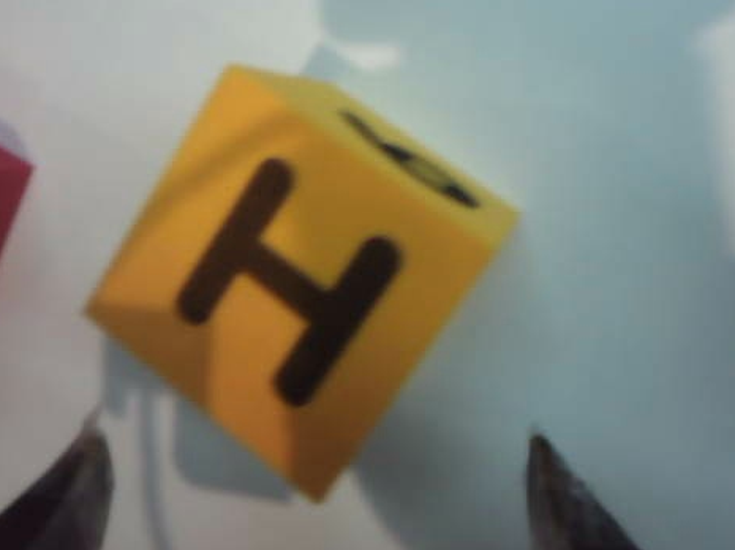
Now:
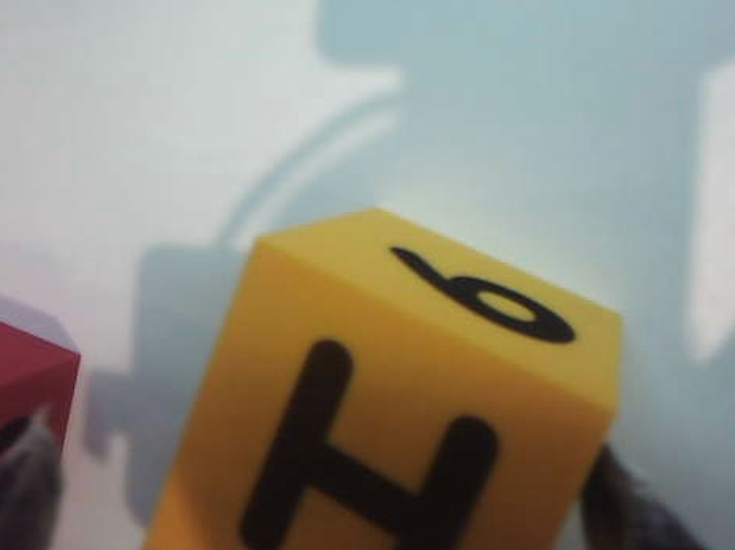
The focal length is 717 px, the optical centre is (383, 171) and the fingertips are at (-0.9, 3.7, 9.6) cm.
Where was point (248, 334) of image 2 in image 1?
[212, 137]
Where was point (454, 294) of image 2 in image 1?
[390, 149]
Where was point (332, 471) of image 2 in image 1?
[262, 265]
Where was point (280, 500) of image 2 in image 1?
[214, 283]
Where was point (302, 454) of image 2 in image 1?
[239, 248]
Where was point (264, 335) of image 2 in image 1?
[225, 141]
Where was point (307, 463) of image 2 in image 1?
[242, 256]
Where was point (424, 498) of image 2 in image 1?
[334, 296]
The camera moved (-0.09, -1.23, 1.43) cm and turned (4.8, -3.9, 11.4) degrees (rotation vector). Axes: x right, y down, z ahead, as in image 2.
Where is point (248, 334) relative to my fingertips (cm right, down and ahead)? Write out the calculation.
In image 1: (212, 137)
Lens distortion: small
Without the rotation = (212, 137) rotated by (-4.8, 3.9, -11.4) degrees = (265, 226)
Parallax in y = 226 - 334 = -108 px
Pixels from centre = 226 - 171 = 55 px
Depth = (focal length * move down - pixels from centre * move ahead) / parallax = (717 * (-1.23) - 55 * 1.43) / (-108) = (-881.91 - 78.65) / (-108) = -960.56 / (-108) = 8.9 cm
Right of the camera = (x - centre x) * depth / focal length = (248 - 383) * 8.9 / 717 = -1.7 cm
Down from the camera = (y - centre y) * depth / focal length = (334 - 171) * 8.9 / 717 = 2.0 cm
Offset = (right, down, depth) - fingertips = (-1.7, 2.0, 8.9) - (-0.9, 3.7, 9.6) = (-0.8, -1.7, -0.7) cm
Would the fingertips close on that exact spot? maybe
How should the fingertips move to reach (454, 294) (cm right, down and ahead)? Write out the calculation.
In image 1: (390, 149)
Lens distortion: small
Without the rotation = (390, 149) rotated by (-4.8, 3.9, -11.4) degrees = (440, 203)
Parallax in y = 203 - 294 = -91 px
Pixels from centre = 203 - 171 = 32 px
Depth = (focal length * move down - pixels from centre * move ahead) / parallax = (717 * (-1.23) - 32 * 1.43) / (-91) = (-881.91 - 45.76) / (-91) = -927.67 / (-91) = 10.2 cm
Right of the camera = (x - centre x) * depth / focal length = (454 - 383) * 10.2 / 717 = 1.0 cm
Down from the camera = (y - centre y) * depth / focal length = (294 - 171) * 10.2 / 717 = 1.7 cm
Offset = (right, down, depth) - fingertips = (1.0, 1.7, 10.2) - (-0.9, 3.7, 9.6) = (1.9, -2.0, 0.6) cm
Would the fingertips close on that exact spot? no
